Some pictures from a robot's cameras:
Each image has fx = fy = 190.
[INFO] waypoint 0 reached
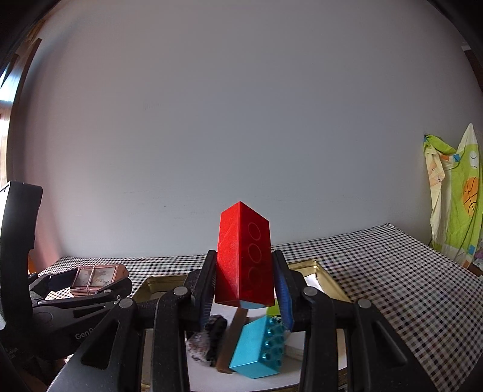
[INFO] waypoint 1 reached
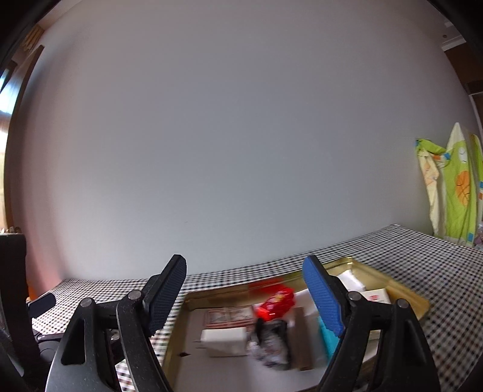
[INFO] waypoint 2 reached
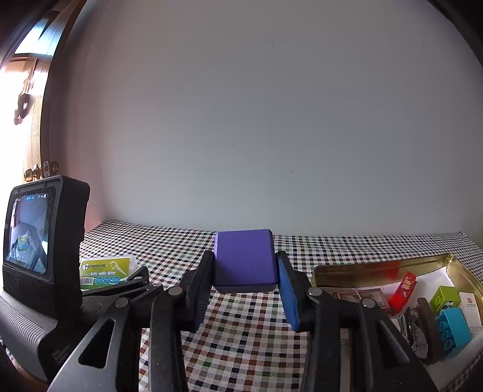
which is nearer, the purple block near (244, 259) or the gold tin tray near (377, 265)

The purple block is nearer.

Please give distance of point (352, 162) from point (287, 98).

roughly 17.8 cm

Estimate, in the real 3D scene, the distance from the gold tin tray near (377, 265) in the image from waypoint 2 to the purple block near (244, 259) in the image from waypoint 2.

My estimate is 19.9 cm.

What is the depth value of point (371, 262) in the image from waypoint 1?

Point (371, 262) in the image from waypoint 1 sits about 31.6 cm away.

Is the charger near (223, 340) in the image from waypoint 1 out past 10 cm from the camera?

Yes.

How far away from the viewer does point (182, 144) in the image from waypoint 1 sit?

Close to 40.4 cm.

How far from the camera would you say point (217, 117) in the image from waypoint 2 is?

Depth: 34.1 cm.

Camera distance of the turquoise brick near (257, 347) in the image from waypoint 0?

13.2 cm or so.

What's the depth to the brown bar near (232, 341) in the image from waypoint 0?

I'd say 16.6 cm.

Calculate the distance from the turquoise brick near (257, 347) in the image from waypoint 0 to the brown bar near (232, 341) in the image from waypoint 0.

I get 4.7 cm.

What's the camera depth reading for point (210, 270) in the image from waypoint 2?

I'd estimate 10.2 cm.

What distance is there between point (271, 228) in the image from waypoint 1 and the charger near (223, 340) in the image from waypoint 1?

My estimate is 31.2 cm.

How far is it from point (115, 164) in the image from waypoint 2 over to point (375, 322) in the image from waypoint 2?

It's about 58.6 cm.

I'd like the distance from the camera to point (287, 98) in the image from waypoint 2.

It's roughly 30.1 cm from the lens.

